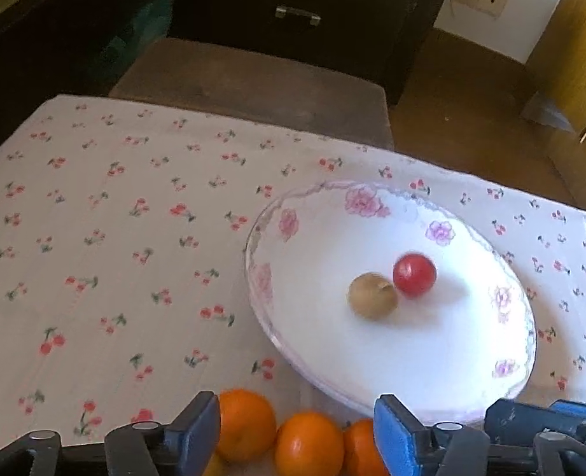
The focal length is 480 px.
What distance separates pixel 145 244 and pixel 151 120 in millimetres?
143

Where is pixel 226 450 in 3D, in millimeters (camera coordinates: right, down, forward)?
(-29, 90, 187)

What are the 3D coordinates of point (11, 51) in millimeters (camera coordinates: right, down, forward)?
(-256, -178, 358)

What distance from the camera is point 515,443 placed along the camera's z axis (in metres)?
0.143

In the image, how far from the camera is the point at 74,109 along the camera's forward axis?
0.377m

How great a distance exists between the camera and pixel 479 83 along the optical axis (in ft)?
4.369

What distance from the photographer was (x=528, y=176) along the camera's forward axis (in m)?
1.038

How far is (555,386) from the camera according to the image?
274mm

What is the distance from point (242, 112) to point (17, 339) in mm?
283

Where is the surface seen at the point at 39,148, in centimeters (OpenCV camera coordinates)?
(-19.4, -7.4, 32.6)

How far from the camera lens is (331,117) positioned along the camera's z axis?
1.492 feet

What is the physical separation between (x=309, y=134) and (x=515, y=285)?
0.217 m

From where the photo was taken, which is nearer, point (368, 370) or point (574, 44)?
point (368, 370)

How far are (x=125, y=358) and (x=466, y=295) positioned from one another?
0.714ft

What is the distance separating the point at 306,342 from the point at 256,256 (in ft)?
0.177

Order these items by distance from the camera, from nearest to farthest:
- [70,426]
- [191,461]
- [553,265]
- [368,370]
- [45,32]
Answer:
[191,461] → [70,426] → [368,370] → [553,265] → [45,32]

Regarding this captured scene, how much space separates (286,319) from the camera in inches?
9.96

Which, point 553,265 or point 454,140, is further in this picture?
point 454,140

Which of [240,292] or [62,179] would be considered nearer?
[240,292]

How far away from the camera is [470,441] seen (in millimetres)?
90

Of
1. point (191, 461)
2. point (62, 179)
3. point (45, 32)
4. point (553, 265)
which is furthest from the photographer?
point (45, 32)

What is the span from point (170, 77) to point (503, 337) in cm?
37.7

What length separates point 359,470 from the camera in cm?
19.5
